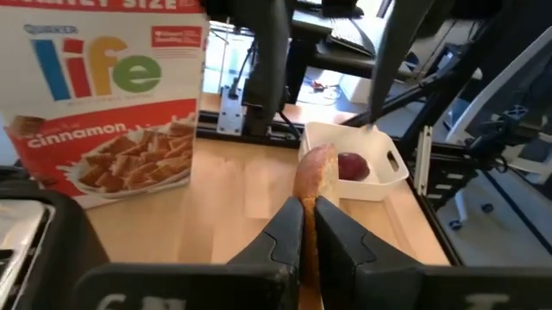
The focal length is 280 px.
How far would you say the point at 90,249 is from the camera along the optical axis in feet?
0.84

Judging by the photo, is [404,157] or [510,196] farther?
[510,196]

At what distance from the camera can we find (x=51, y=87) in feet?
0.89

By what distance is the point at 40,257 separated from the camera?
20.2 cm

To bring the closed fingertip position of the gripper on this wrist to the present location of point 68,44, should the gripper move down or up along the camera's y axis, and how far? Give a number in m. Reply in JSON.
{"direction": "up", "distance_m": 0.122}

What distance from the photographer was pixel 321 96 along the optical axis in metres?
2.62

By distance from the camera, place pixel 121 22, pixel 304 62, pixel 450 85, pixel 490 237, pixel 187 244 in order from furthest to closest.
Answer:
pixel 490 237 → pixel 304 62 → pixel 450 85 → pixel 187 244 → pixel 121 22

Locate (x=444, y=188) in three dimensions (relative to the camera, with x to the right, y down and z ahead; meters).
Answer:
(0.463, 0.084, 0.772)

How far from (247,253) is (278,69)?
10.5 centimetres

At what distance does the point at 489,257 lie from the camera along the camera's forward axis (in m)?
1.66

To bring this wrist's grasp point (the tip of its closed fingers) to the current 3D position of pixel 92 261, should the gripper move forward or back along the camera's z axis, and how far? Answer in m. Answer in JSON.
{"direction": "forward", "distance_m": 0.153}

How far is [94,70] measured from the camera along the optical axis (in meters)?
0.28

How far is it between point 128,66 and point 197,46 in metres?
0.08

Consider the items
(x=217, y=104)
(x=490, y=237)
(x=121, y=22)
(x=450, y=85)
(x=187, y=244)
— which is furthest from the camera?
(x=490, y=237)

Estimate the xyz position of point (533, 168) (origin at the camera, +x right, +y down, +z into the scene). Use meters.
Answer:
(1.380, 0.055, 1.495)

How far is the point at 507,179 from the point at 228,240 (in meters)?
2.66

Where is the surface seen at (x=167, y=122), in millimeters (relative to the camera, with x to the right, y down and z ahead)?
(-149, -48, 375)

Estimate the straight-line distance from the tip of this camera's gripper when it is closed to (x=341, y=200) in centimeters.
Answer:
46.3

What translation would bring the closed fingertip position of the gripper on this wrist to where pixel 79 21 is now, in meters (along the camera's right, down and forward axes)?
(-0.183, -0.138, 0.130)

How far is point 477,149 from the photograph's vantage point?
2.425ft

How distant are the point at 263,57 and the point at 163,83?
0.23 metres

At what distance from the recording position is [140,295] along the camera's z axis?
0.118ft

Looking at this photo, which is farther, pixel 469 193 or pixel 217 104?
pixel 469 193

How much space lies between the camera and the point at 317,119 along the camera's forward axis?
2.418 feet

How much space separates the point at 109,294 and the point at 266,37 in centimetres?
13.1

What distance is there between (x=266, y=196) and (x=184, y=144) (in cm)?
18.1

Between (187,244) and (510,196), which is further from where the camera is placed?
(510,196)
